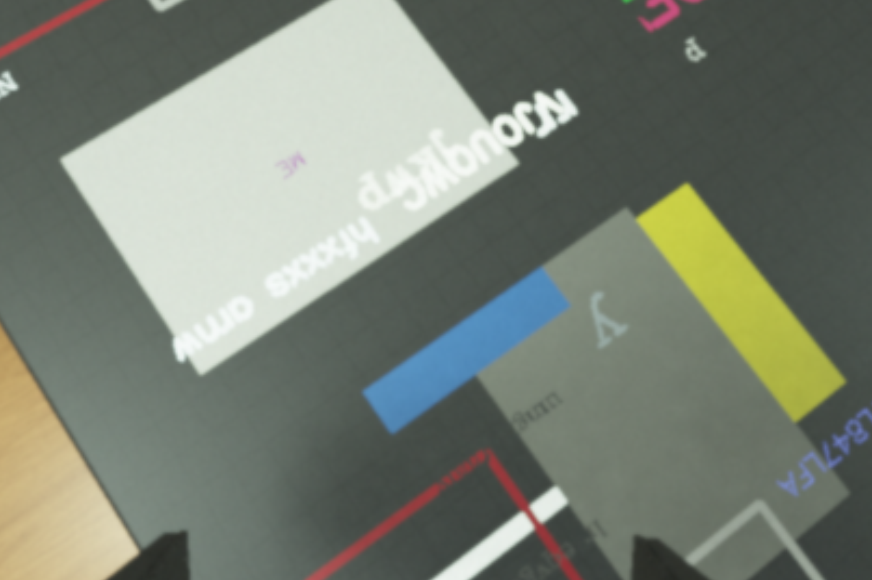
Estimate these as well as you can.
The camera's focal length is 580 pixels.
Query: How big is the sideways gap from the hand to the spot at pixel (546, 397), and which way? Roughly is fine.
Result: Something like 3 cm to the right.
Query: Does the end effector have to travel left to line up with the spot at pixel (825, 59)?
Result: nope
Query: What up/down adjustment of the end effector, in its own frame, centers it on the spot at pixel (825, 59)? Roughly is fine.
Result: Moving 11 cm up aligns it.
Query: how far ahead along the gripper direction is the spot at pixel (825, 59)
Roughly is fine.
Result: The spot at pixel (825, 59) is 8 cm ahead.
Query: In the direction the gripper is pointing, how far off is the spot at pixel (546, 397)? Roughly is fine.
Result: Close to 4 cm.
